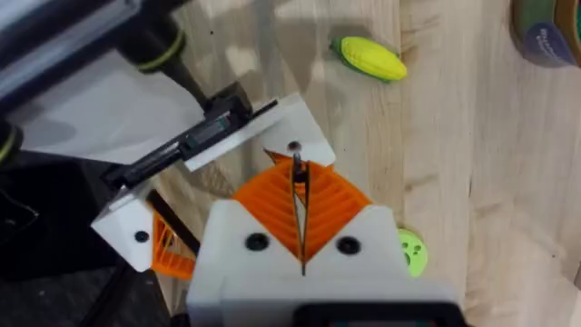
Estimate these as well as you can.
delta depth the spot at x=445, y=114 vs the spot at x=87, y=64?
32.3 cm
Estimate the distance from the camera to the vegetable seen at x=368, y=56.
35.2 cm
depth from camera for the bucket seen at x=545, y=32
32.5 cm
